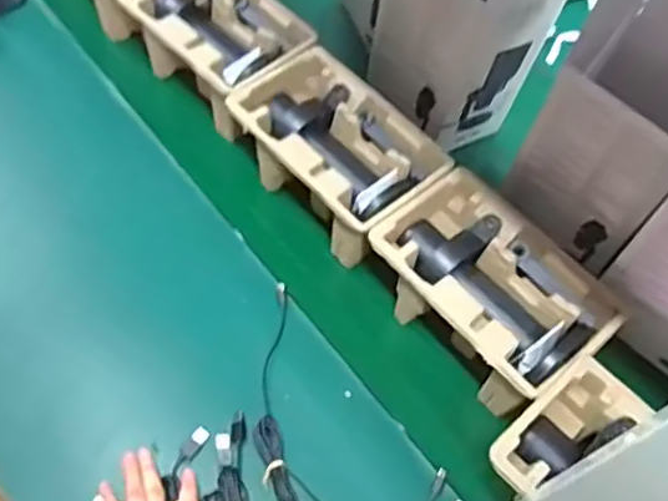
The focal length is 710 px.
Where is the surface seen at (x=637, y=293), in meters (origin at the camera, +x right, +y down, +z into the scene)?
(0.290, 0.042, 0.703)

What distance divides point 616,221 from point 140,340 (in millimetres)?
517

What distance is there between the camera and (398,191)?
75.1 cm

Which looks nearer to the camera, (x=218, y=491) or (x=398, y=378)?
(x=218, y=491)

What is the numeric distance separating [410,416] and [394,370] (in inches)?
2.11

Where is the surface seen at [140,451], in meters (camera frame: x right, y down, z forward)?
(-0.185, 0.193, 0.663)

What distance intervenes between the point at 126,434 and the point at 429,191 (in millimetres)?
397

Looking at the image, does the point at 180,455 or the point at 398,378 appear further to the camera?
the point at 398,378

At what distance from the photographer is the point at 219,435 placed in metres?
0.68

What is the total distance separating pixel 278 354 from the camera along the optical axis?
74.3 centimetres

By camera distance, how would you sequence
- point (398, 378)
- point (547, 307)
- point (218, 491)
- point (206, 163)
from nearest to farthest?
point (218, 491) < point (547, 307) < point (398, 378) < point (206, 163)

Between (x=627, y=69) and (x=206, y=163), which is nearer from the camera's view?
(x=627, y=69)

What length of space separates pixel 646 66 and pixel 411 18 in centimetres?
25.3

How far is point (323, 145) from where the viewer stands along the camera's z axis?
0.80 metres

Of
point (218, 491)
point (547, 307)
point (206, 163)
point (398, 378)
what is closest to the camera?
point (218, 491)

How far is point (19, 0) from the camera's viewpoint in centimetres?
95.2

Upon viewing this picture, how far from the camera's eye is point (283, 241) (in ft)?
2.85

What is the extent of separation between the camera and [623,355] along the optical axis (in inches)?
27.82

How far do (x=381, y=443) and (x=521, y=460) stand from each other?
0.458ft

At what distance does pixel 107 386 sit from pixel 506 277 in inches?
16.85

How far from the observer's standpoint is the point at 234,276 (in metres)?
0.78

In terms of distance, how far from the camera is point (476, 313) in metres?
0.69

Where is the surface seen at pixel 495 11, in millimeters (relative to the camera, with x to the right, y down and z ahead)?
(164, -243, 747)
